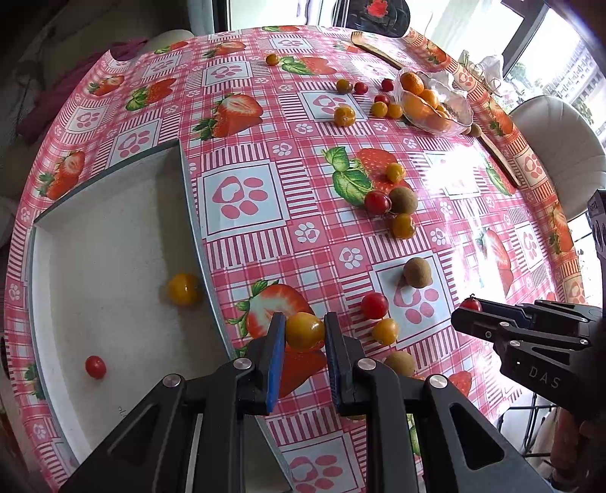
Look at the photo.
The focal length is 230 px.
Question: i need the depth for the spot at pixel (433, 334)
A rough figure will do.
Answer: 173 millimetres.

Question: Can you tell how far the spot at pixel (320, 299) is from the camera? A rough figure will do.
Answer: 173 millimetres.

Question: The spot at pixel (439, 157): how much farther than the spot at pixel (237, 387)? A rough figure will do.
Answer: 174 millimetres.

